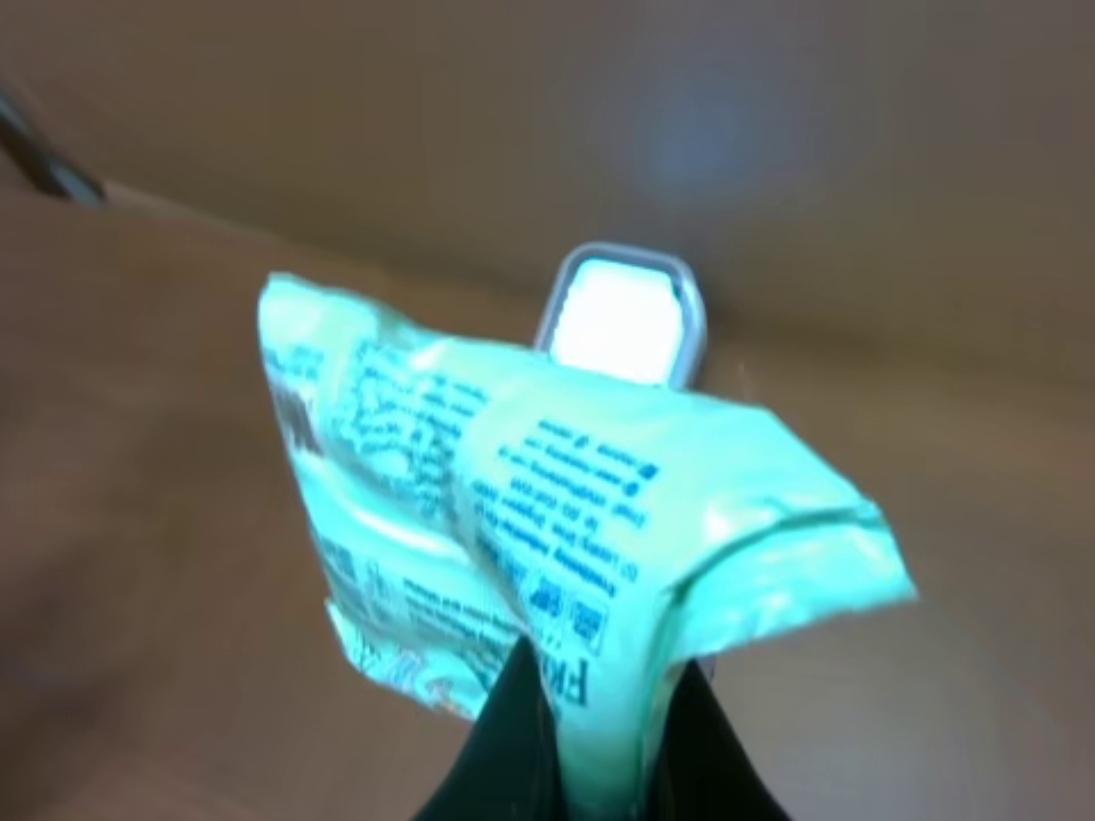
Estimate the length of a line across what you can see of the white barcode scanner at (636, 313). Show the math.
Physical size ≈ 10.1 cm
Endpoints: (552, 293), (705, 331)
Size in the image = √((705 - 552)² + (331 - 293)²) = 158 px
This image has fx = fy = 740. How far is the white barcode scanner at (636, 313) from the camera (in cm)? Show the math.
Distance = focal length · physical size / size in the image = 740 · 10.1 / 158 = 47.3 cm
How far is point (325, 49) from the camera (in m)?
0.455
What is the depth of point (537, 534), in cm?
8.2
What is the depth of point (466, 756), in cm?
6.4
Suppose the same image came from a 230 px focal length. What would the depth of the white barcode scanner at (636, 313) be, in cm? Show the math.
Distance = focal length · physical size / size in the image = 230 · 10.1 / 158 = 14.7 cm
